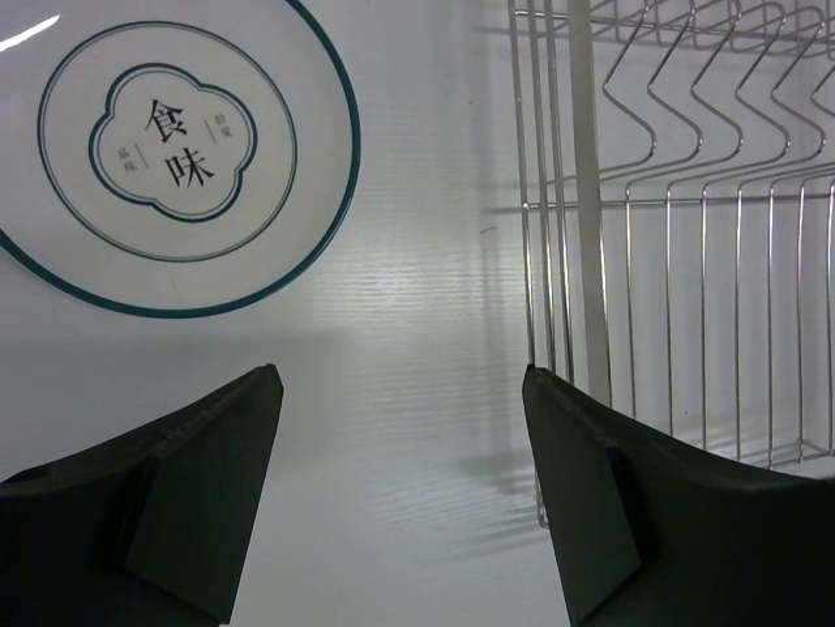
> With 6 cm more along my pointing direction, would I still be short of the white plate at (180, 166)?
Yes.
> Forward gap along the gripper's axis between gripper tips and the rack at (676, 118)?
24.4 cm.
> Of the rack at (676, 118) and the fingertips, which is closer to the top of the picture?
The rack at (676, 118).
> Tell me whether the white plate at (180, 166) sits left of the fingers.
Yes.
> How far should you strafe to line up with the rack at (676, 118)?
18.3 cm right.
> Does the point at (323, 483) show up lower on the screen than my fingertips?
Yes.
